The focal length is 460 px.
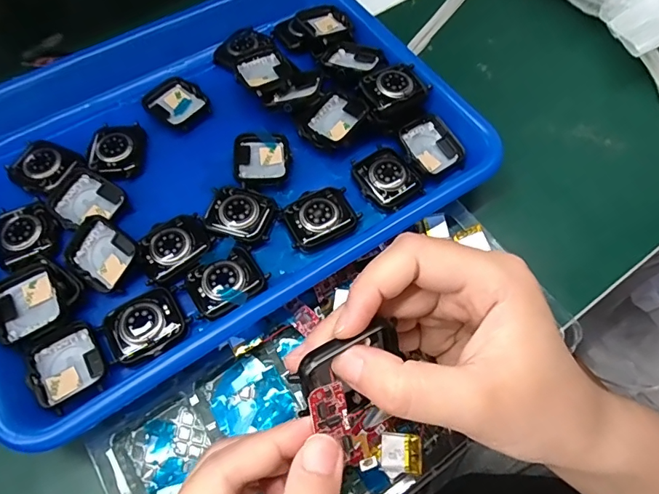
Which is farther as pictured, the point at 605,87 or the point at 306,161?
the point at 605,87

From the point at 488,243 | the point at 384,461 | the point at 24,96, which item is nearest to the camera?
the point at 384,461

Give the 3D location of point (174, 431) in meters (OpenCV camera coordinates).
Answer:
(-0.086, 0.103, 0.253)

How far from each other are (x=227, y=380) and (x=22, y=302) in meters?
0.126

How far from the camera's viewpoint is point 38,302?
0.263 metres

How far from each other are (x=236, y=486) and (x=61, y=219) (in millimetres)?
219

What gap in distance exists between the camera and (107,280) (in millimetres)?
275

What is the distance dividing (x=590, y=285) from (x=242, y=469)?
33.8 cm

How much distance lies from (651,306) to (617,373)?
0.126 meters

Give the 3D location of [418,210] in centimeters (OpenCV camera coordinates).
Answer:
(5.8, -2.4, 29.6)

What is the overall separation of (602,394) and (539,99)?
341 mm

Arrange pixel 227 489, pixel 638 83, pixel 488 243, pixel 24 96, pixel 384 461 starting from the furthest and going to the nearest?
pixel 638 83, pixel 24 96, pixel 488 243, pixel 384 461, pixel 227 489

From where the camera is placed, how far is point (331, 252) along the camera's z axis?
0.286m

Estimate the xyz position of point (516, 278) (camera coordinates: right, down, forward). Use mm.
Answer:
(71, 12, 173)

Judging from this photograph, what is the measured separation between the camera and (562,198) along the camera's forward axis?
37.2 centimetres

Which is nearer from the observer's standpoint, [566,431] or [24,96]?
[566,431]

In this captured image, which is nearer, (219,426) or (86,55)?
(219,426)

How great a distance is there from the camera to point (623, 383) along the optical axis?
0.708 m

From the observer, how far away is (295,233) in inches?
11.26

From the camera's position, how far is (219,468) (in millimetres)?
152

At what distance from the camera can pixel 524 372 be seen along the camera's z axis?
0.540 feet

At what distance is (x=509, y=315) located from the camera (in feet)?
0.555

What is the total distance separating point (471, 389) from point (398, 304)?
42mm
